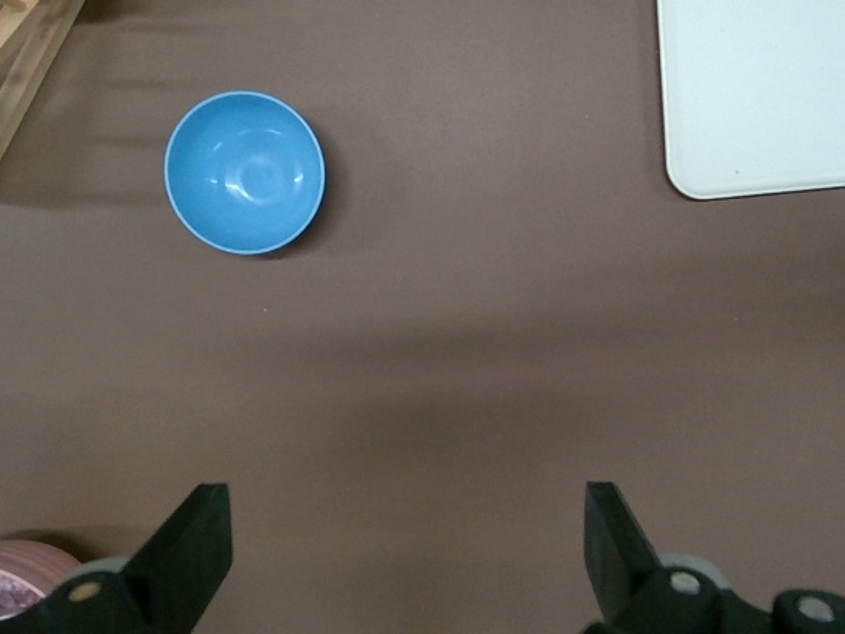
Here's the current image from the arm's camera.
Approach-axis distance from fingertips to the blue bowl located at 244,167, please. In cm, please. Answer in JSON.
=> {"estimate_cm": 38.4}
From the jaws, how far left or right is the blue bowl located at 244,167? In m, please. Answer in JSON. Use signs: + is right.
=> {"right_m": -0.172}
